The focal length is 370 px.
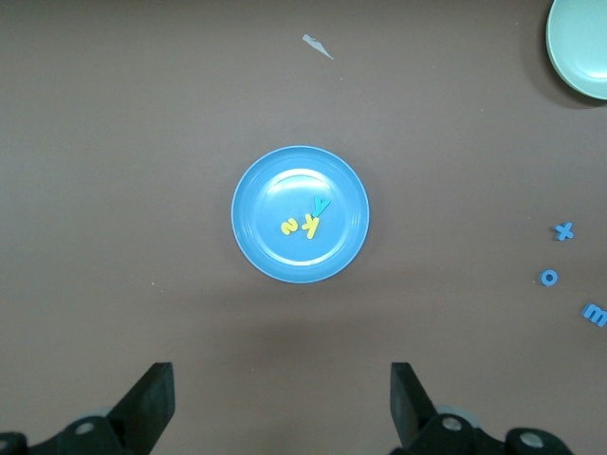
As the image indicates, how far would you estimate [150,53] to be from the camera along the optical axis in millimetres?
531

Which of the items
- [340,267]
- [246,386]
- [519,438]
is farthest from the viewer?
[246,386]

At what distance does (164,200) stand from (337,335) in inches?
13.08

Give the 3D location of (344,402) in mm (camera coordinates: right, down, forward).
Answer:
(60, 269, 576)

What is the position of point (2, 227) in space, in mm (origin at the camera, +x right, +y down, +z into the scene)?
(-458, -7, 549)

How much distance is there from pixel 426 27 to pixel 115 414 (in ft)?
1.955

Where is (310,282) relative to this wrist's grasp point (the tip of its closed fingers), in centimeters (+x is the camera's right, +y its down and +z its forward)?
(1.6, 1.1, 37.1)

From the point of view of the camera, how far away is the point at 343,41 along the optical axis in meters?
0.532

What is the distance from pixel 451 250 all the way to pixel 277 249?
0.265 meters

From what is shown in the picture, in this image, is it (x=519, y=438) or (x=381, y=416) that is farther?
(x=381, y=416)

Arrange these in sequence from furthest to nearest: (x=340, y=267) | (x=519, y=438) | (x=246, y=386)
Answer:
(x=246, y=386), (x=340, y=267), (x=519, y=438)

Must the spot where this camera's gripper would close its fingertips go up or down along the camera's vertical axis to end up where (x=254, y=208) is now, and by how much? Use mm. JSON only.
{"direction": "up", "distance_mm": 97}

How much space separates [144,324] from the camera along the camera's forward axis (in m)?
0.563

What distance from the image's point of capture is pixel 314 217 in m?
0.543

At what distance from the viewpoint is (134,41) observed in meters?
0.529

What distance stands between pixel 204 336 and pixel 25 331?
10.91 inches

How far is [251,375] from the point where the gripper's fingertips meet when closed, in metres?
0.445

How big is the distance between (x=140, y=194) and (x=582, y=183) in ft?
2.187

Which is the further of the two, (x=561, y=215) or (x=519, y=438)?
(x=561, y=215)

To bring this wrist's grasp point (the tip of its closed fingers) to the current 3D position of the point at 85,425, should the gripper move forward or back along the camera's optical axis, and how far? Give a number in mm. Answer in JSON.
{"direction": "back", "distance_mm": 61}

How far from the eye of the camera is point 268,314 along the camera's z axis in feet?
1.850

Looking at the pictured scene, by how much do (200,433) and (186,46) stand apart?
23.30 inches

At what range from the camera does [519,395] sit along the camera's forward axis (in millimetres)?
579

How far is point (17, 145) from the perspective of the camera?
21.25 inches

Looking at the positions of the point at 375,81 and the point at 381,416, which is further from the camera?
the point at 381,416

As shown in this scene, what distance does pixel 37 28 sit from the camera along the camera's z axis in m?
0.526

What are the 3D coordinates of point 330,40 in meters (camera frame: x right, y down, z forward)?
(0.035, -0.279, 0.532)
